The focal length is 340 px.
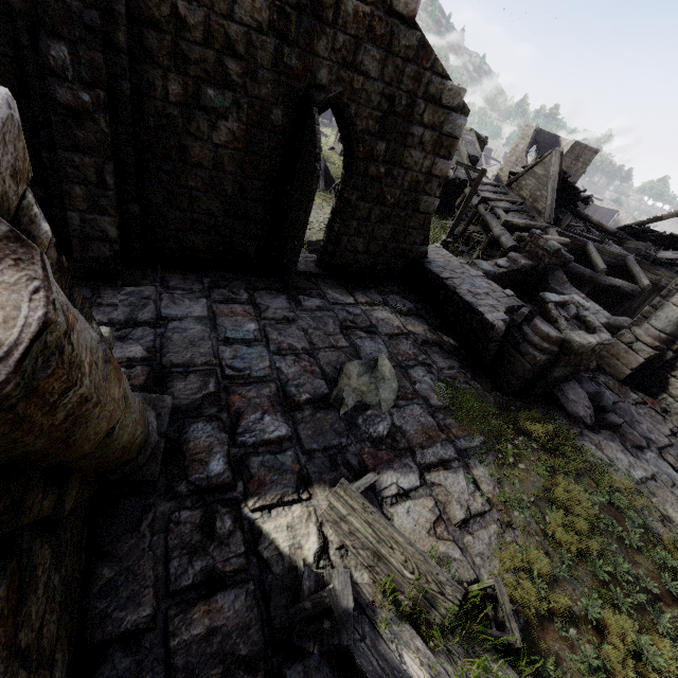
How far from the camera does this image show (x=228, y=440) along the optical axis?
4.91 metres

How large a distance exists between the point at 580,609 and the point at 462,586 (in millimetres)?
1927

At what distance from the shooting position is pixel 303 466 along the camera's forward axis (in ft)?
16.3

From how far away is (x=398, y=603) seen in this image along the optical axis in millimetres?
3846

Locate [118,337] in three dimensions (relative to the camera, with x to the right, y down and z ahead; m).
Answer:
(-3.71, -0.03, 5.70)

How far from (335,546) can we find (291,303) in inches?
208

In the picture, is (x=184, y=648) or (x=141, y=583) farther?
(x=141, y=583)

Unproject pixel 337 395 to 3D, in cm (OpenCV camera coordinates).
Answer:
(-3, 103, 616)

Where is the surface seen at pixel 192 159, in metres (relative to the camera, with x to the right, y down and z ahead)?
(-2.88, -3.52, 6.64)

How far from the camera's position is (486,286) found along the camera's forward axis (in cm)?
899

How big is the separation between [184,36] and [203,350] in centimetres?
512

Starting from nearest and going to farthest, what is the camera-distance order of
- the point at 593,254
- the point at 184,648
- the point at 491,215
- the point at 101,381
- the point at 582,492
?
the point at 101,381, the point at 184,648, the point at 582,492, the point at 593,254, the point at 491,215

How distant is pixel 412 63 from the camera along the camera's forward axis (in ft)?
22.6

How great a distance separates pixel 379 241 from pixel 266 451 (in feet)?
22.2

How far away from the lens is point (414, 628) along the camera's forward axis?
3.86m

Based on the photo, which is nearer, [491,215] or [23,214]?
[23,214]

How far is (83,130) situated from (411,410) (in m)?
7.22

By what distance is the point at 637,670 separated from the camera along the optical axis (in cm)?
405

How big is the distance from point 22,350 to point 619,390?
41.4ft

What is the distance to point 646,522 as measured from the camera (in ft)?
20.4

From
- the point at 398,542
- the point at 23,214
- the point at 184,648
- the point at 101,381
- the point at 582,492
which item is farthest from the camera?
the point at 582,492

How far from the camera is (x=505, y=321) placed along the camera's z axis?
7.55 m

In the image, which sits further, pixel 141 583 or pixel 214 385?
pixel 214 385
